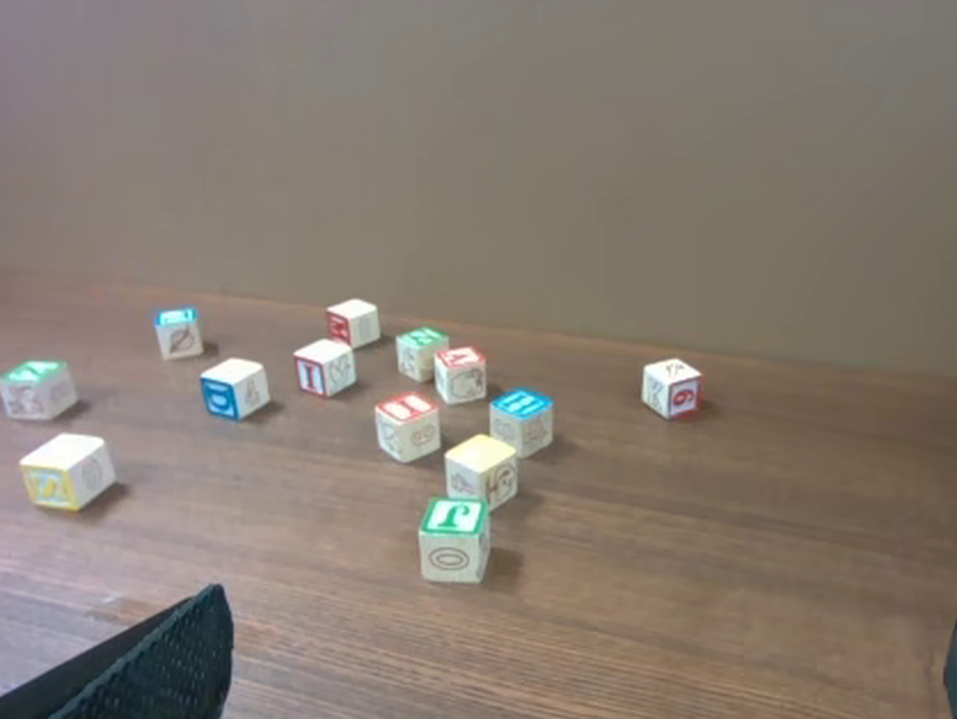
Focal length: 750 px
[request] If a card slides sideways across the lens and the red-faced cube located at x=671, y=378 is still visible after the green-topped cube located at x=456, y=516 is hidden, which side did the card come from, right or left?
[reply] Left.
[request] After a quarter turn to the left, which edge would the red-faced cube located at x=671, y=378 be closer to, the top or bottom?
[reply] Top.
